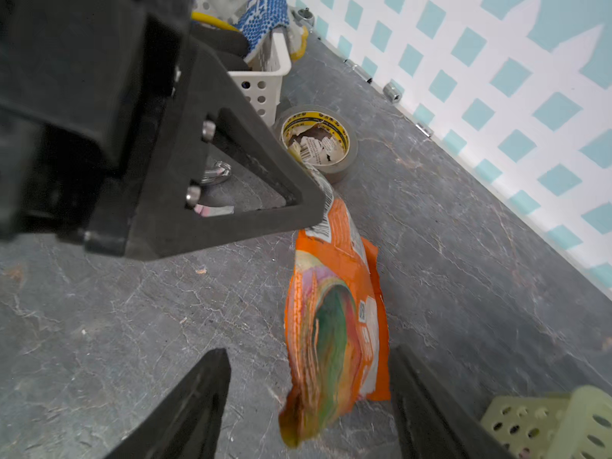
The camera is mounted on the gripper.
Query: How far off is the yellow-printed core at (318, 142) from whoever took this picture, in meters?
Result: 0.296
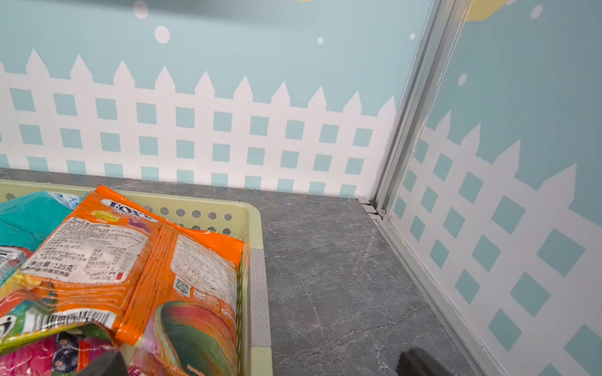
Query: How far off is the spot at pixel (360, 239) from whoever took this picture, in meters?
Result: 0.421
